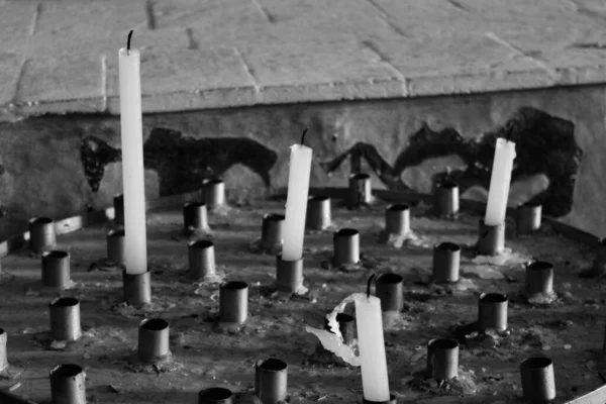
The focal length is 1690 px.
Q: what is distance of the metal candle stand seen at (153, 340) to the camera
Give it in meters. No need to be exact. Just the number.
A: 1.2
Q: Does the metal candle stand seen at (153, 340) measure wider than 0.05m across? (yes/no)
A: No
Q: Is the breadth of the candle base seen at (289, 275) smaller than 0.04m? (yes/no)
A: Yes
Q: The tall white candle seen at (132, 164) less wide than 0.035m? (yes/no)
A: Yes
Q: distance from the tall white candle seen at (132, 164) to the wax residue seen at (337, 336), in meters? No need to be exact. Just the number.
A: 0.2
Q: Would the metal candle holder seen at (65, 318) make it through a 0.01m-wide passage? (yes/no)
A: No
